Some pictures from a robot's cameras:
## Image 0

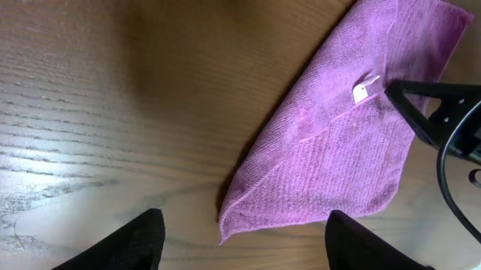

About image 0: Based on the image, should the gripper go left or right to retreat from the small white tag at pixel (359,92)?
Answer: left
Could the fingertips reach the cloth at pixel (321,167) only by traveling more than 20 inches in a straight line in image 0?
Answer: nope
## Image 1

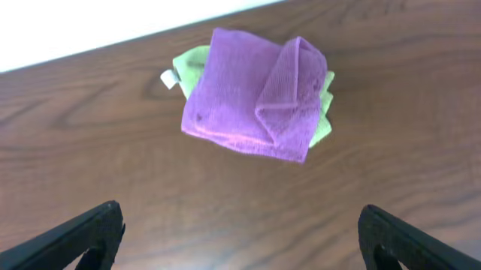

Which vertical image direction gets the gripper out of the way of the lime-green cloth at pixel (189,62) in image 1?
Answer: down
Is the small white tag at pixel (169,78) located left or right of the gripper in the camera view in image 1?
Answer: left
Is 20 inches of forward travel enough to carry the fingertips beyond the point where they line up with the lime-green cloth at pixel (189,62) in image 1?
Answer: yep
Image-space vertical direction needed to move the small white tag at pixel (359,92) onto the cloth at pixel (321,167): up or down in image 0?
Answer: down
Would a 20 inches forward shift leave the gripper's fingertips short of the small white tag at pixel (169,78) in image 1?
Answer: nope
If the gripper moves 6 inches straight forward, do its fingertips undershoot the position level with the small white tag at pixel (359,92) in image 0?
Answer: yep
